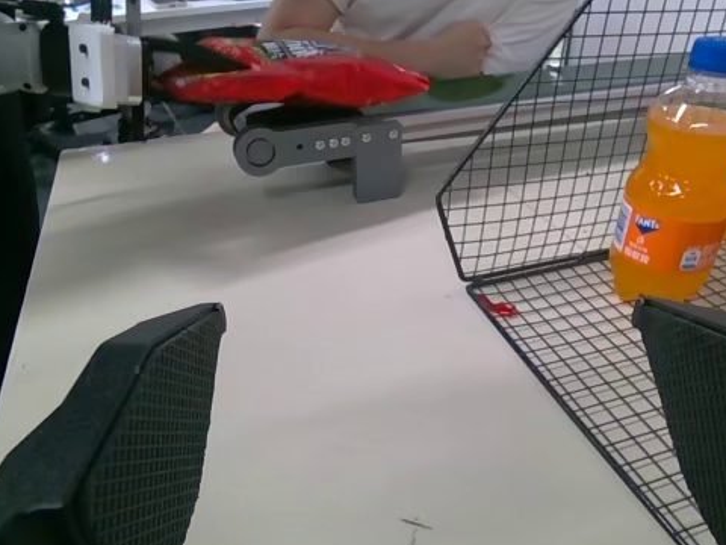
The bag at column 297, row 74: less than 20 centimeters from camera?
no
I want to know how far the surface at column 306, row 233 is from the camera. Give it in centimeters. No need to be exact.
Somewhere near 47 centimeters.
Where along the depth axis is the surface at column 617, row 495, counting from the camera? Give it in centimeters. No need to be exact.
Depth: 26 centimeters.
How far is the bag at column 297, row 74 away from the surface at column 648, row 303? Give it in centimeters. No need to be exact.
Somewhere around 40 centimeters.
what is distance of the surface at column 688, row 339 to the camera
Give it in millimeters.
83 millimeters, roughly.
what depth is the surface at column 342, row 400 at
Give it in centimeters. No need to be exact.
Close to 31 centimeters.
